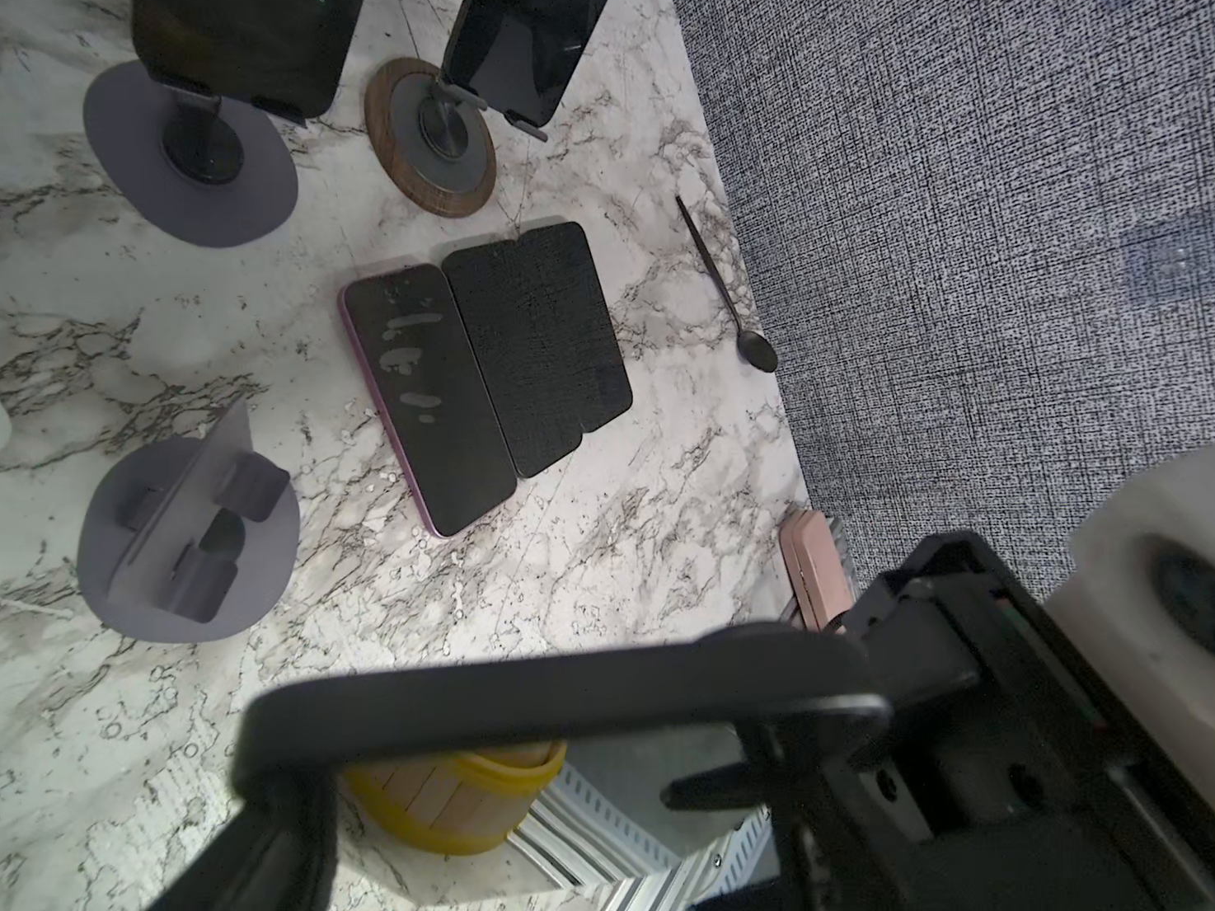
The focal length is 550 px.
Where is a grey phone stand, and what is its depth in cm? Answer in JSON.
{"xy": [199, 561], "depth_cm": 19.9}
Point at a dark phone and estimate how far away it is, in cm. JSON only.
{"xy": [403, 317], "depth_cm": 32.0}
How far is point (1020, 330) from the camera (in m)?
0.568
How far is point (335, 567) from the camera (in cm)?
28.7
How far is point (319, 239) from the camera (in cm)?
30.2
